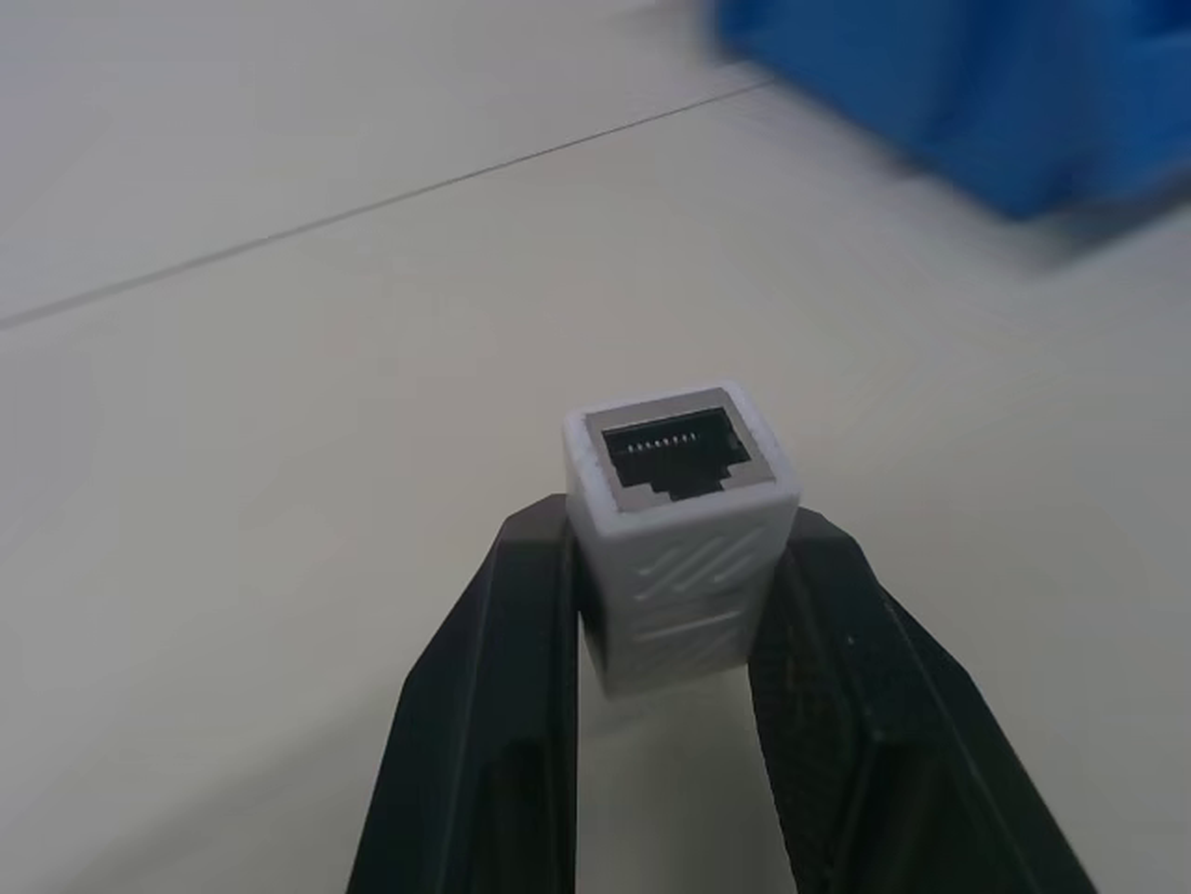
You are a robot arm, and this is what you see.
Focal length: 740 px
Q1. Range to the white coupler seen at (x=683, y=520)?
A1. 3 inches.

